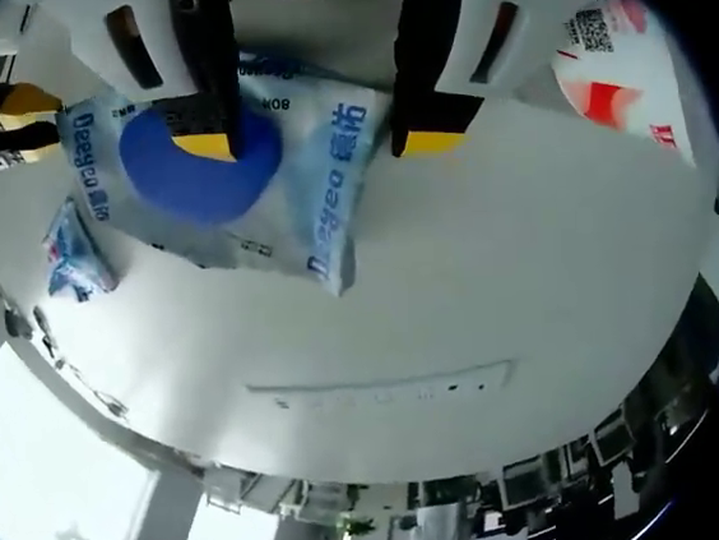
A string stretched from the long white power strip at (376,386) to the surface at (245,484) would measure 188 centimetres.
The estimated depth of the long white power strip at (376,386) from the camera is 25 centimetres.
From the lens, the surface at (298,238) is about 14 centimetres away.
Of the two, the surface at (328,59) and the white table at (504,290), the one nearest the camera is the surface at (328,59).
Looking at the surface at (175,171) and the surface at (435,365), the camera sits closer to the surface at (175,171).
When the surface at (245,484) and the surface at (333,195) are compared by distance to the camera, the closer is the surface at (333,195).
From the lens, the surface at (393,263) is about 17 centimetres away.
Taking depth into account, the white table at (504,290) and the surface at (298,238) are 15 centimetres apart.
